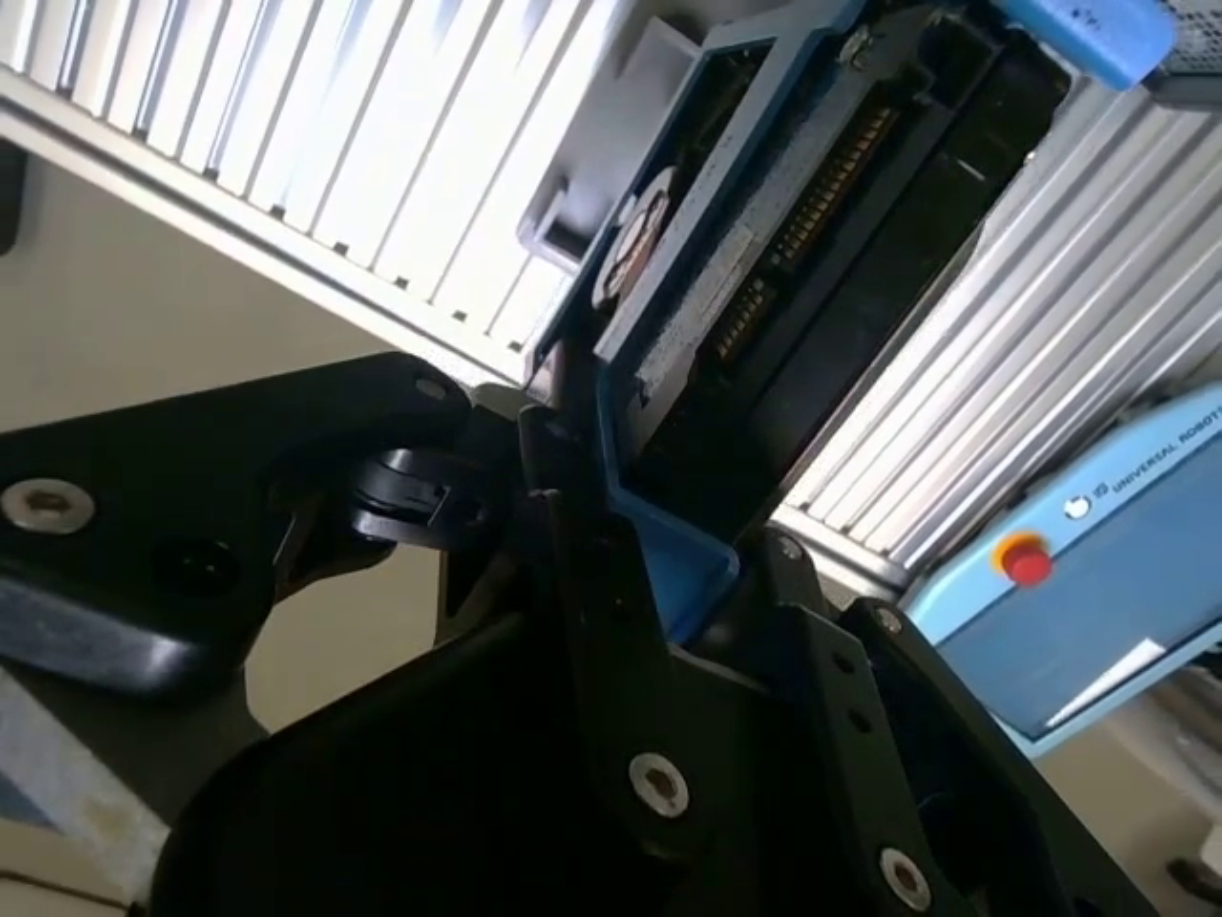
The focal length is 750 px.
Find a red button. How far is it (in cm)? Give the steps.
Pixel: (1024, 562)
Endpoints: (1007, 576), (1045, 551)
Apparent span = √((1045 − 1007)² + (576 − 551)²) = 45 px
True span ≈ 3.0 cm
Distance from the camera = focal length × true span ÷ apparent span = 750 × 3.0 ÷ 45 = 50.0 cm
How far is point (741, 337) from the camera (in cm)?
11.0
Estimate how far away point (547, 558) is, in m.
0.086
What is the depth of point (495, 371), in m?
0.496
